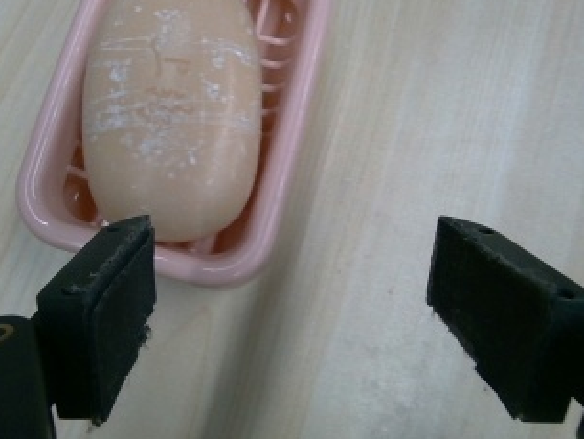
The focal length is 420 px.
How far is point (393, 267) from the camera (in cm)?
16.3
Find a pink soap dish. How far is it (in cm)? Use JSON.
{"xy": [215, 261], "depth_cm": 13.1}
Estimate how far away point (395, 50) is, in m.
0.178
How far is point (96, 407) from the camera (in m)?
0.070
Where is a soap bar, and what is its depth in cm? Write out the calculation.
Location: (173, 75)
Opposite edges: (83, 114), (259, 114)
Span in the image = 259 - 83 = 176 px
True span ≈ 5.5 cm
Depth = focal length · true span / span in the image = 420 · 5.5 / 176 = 13.1 cm
